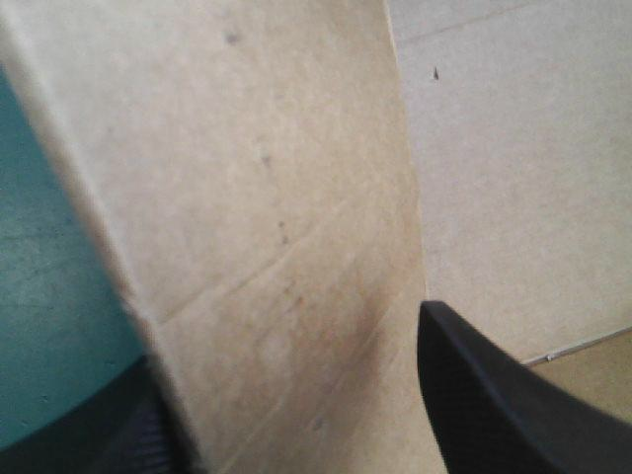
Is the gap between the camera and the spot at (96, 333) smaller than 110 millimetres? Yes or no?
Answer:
No
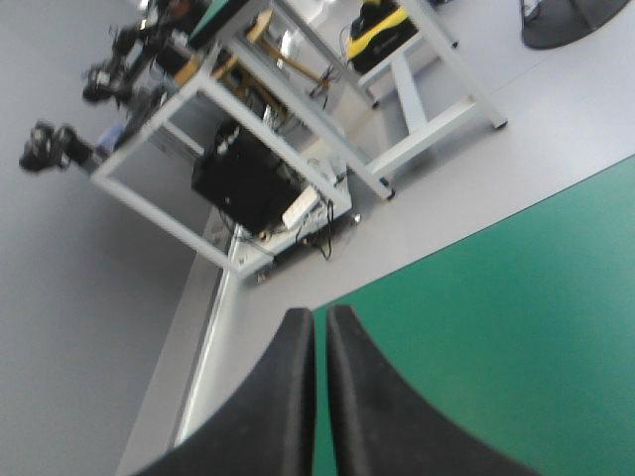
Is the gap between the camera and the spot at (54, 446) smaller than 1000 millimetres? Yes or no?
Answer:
No
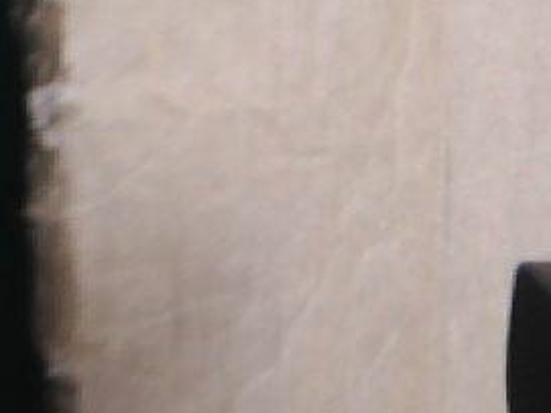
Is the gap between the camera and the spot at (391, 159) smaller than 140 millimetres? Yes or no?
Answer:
No
